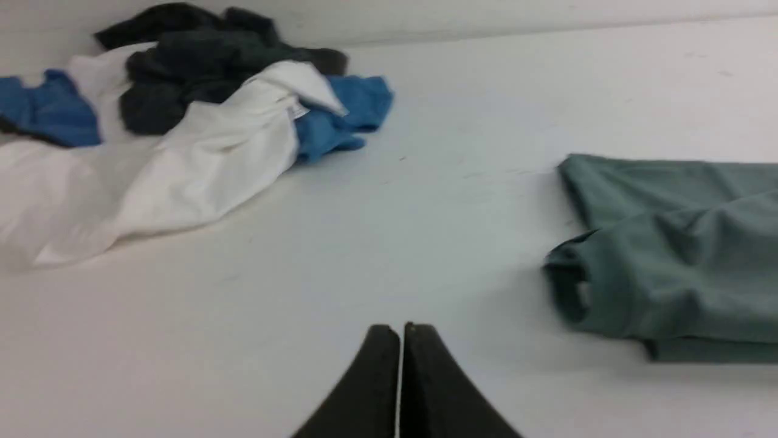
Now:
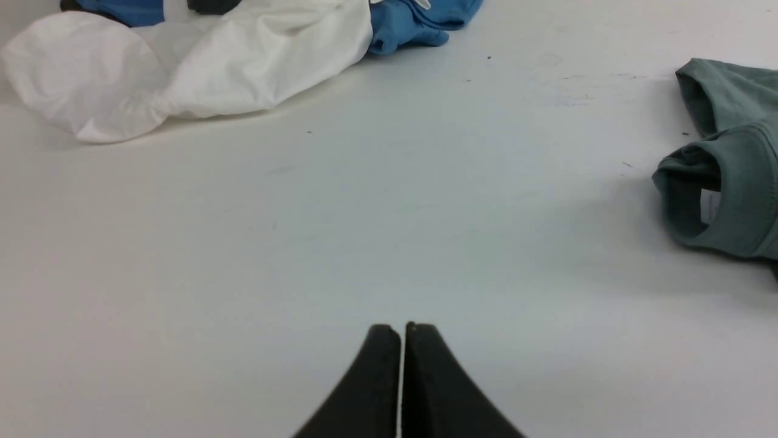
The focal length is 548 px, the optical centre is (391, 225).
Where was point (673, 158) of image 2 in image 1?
[556, 253]
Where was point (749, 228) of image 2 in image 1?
[614, 315]
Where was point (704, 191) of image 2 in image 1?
[581, 284]
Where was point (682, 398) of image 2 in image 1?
out of view
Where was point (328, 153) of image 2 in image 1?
[268, 262]
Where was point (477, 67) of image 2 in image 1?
[394, 167]
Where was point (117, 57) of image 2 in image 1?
[61, 181]
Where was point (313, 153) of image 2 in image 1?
[255, 263]
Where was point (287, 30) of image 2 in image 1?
[220, 150]
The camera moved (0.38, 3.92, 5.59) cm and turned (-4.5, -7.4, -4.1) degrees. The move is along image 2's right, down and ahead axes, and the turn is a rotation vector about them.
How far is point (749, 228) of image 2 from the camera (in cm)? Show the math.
Match in image 1: (614, 315)
Lens distortion: small
With the camera's turn undone = (614, 315) rotated by (4.5, 7.4, 4.1) degrees = (692, 295)
Shift in y = 295 − 228 = 67 px
Pixels from centre = 295 − 225 = 70 px
Depth = (focal length × move down − pixels from centre × move ahead) / shift = (548 × 3.92 − 70 × 5.59) / 67 = (2148.16 − 391.3) / 67 = 1756.86 / 67 = 26.2 cm
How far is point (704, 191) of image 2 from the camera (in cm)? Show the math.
Match in image 1: (581, 284)
Lens distortion: small
With the camera's turn undone = (581, 284) rotated by (4.5, 7.4, 4.1) degrees = (659, 259)
Shift in y = 259 − 191 = 68 px
Pixels from centre = 259 − 225 = 34 px
Depth = (focal length × move down − pixels from centre × move ahead) / shift = (548 × 3.92 − 34 × 5.59) / 68 = (2148.16 − 190.06) / 68 = 1958.1 / 68 = 28.8 cm
